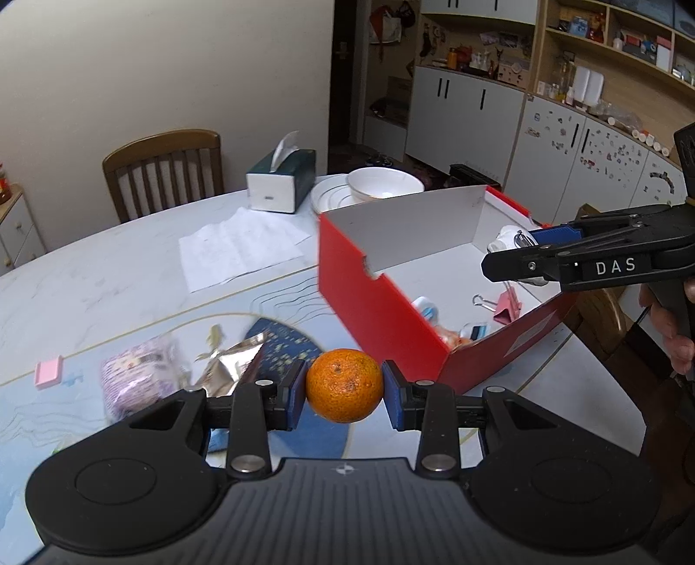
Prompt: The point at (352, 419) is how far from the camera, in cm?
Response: 12.9 centimetres

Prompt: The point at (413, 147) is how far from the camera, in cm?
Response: 246.2 centimetres

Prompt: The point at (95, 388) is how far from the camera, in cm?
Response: 26.7 centimetres

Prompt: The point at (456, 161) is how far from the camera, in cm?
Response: 213.3 centimetres

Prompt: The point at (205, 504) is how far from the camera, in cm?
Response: 4.5 centimetres

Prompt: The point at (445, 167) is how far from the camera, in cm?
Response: 224.9 centimetres

